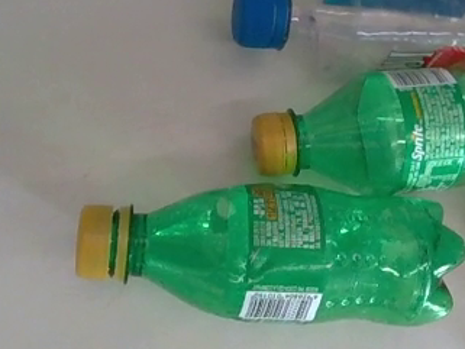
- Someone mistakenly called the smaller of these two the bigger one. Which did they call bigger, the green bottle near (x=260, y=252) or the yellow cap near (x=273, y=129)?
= the yellow cap
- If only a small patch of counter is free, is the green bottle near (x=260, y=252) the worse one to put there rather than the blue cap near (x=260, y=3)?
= yes
